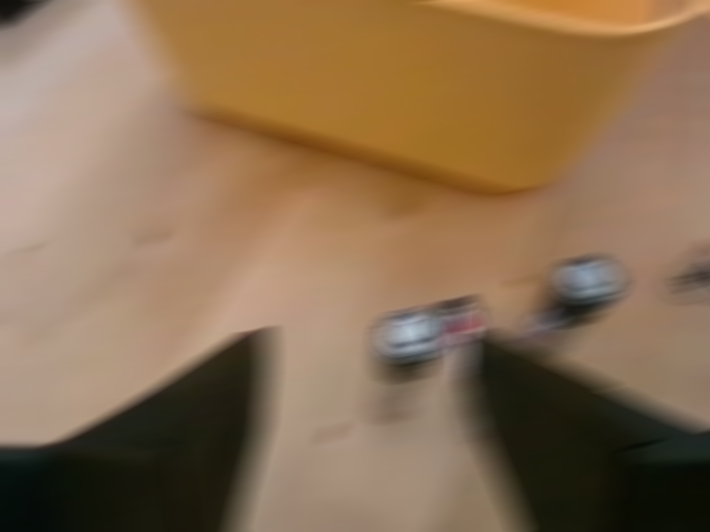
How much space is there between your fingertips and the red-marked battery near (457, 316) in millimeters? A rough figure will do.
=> 56
